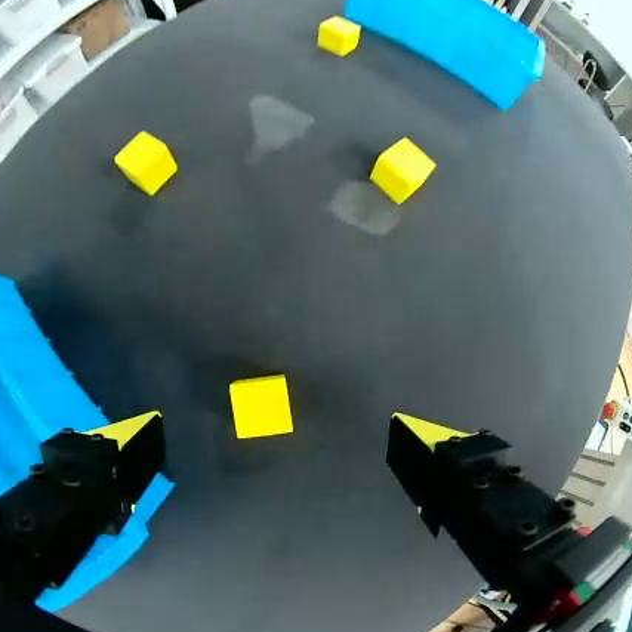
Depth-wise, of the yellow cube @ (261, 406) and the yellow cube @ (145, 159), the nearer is the yellow cube @ (261, 406).
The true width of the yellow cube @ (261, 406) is 3.0 cm.
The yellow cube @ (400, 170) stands 2.9 cm high.
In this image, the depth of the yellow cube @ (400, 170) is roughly 18.0 cm.
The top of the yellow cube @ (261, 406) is 2.9 cm above the tabletop.
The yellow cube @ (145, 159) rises 3.0 cm from the tabletop.
